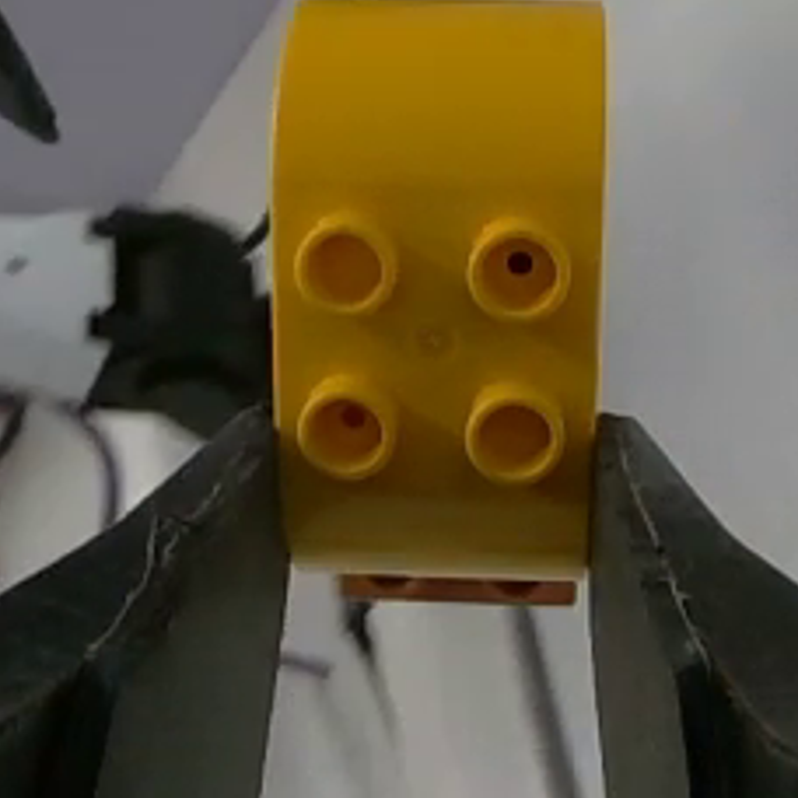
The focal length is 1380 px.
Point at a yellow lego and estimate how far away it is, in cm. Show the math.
Position in the image: (435, 236)
Edge pixels: (425, 576), (444, 2)
Apparent span = sqrt((444 - 425)**2 + (576 - 2)**2) = 574 px
Actual span ~ 5.8 cm
Distance from the camera = focal length * actual span / apparent span = 1380 * 5.8 / 574 = 13.9 cm
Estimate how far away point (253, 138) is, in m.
0.844
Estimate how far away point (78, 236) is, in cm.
56.4
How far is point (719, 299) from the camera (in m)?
0.482
